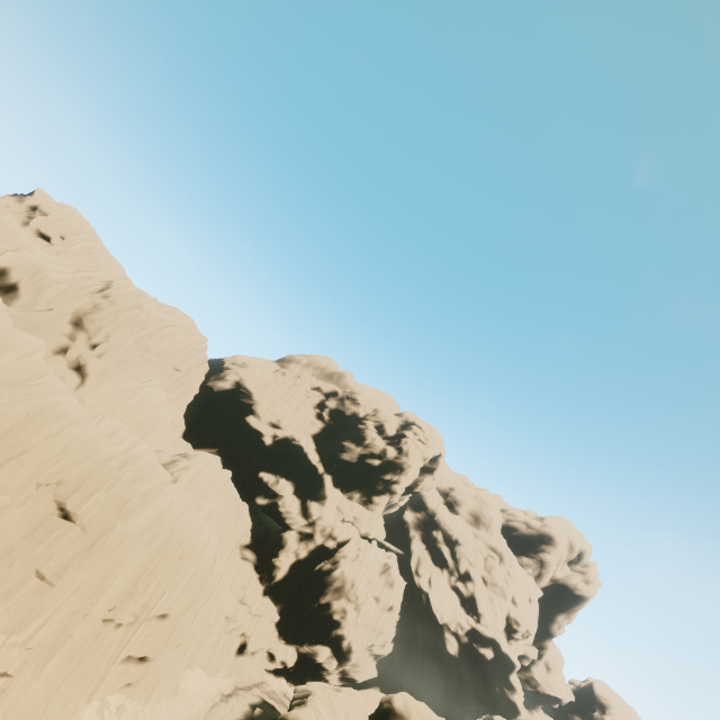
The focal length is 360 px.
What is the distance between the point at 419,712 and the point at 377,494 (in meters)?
32.0

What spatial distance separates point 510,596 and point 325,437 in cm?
4062

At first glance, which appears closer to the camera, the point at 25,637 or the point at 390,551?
the point at 25,637

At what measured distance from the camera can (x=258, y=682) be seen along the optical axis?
37.1m

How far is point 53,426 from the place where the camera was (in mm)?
20297

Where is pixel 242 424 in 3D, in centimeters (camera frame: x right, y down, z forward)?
(-1736, 955, 5316)

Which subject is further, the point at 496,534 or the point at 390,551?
the point at 496,534

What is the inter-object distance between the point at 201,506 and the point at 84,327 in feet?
67.3

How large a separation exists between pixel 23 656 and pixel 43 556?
409 cm

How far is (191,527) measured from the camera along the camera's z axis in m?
30.5

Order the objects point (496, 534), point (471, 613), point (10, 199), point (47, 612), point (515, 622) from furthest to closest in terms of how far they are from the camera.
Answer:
point (496, 534) > point (515, 622) > point (471, 613) > point (10, 199) > point (47, 612)

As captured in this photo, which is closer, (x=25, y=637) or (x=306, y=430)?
(x=25, y=637)

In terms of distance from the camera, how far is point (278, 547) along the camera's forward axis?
4431 centimetres

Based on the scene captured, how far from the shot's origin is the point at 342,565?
4381 cm

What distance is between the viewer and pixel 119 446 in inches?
1057

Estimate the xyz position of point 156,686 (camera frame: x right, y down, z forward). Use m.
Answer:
(-14.77, 23.77, 26.19)

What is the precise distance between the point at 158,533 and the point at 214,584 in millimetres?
8517

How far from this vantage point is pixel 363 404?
63.6m

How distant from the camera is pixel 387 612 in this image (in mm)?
50250

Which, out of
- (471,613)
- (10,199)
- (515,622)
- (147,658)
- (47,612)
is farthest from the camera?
(515,622)

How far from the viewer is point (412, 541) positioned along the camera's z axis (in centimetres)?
6494

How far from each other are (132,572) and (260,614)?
22.8m

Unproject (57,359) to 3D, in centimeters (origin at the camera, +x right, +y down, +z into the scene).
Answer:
(-2613, -5, 3114)
